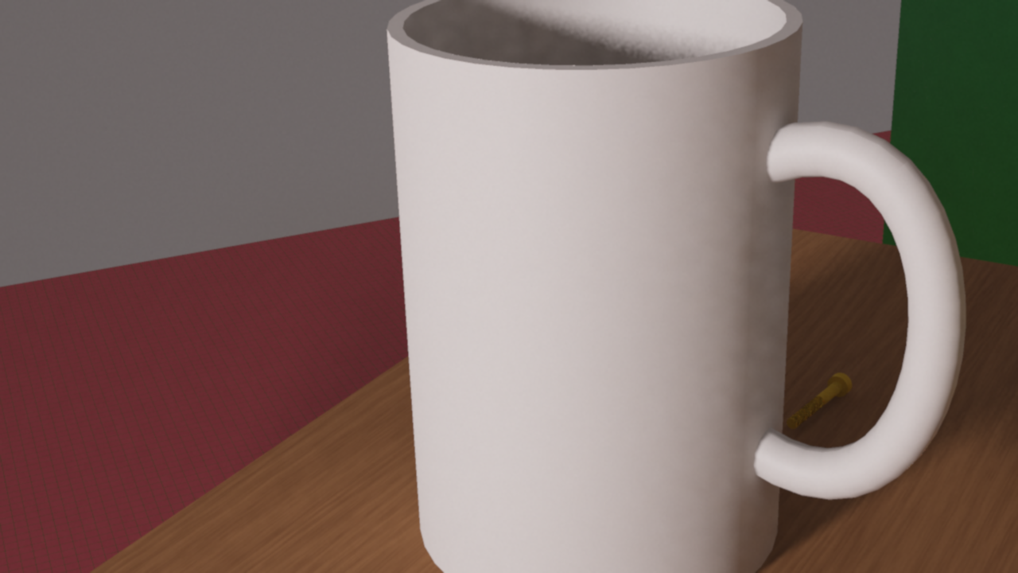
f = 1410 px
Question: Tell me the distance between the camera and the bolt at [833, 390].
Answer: 0.36m

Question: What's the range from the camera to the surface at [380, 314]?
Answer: 4.40m

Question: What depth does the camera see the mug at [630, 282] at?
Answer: 0.25m

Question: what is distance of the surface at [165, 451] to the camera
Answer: 3.65m

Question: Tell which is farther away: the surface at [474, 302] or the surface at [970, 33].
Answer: the surface at [970, 33]

